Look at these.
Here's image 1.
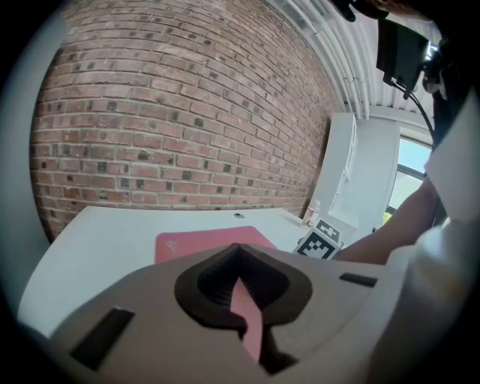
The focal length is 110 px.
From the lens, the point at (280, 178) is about 84 cm away.
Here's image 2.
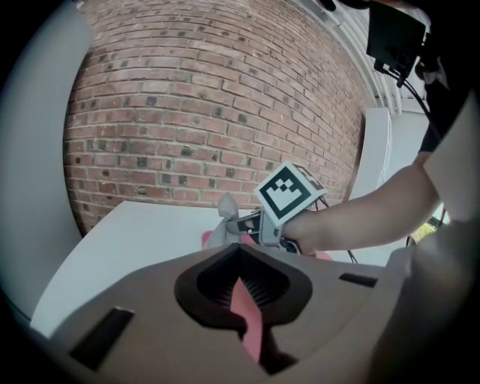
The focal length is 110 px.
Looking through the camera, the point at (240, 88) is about 37 cm away.
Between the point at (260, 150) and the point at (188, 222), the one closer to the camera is the point at (188, 222).
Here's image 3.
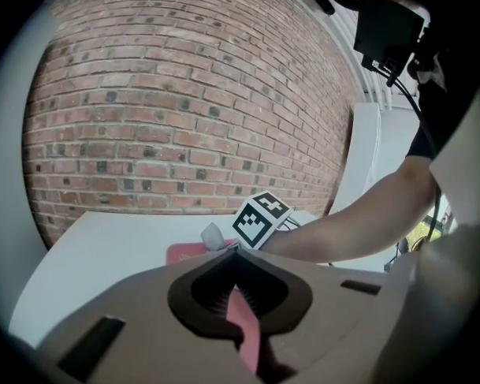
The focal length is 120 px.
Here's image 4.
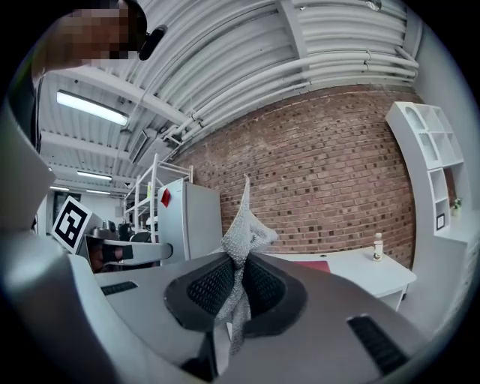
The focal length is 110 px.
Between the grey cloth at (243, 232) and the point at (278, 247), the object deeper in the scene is the point at (278, 247).
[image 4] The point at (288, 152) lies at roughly 109 cm from the camera.
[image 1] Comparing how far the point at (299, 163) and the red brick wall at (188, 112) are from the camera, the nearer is the red brick wall at (188, 112).
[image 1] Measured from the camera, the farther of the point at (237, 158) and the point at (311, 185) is the point at (311, 185).
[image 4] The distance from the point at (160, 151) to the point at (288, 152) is 228 cm.
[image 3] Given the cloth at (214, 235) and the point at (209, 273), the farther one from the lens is the cloth at (214, 235).
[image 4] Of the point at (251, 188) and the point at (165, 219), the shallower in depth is the point at (165, 219).
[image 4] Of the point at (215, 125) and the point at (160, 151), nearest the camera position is the point at (215, 125).
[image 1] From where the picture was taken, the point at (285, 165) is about 83 cm away.
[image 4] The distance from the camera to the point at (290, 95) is 111 cm.
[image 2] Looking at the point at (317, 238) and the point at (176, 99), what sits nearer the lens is the point at (317, 238).
